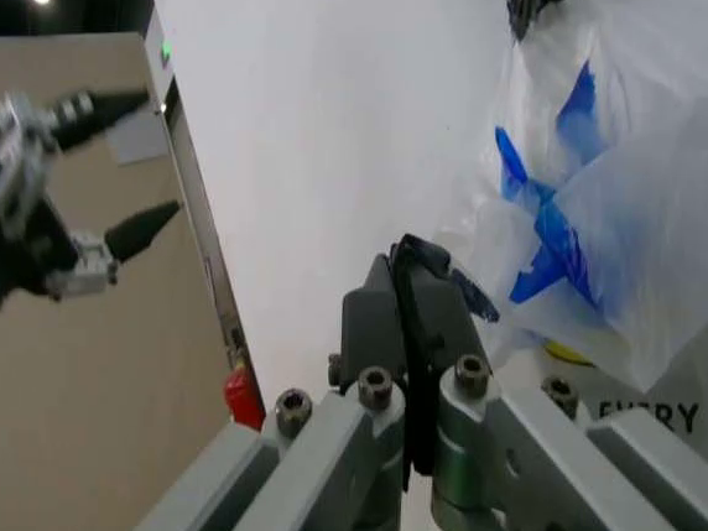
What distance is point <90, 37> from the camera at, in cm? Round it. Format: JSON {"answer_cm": 195}
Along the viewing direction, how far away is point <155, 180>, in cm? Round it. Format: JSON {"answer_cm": 203}
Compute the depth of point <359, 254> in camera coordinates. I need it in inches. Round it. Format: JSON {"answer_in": 24}
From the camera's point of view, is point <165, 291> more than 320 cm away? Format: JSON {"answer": false}
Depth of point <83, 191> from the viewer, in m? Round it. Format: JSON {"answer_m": 1.84}
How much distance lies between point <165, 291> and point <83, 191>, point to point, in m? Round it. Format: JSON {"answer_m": 0.50}
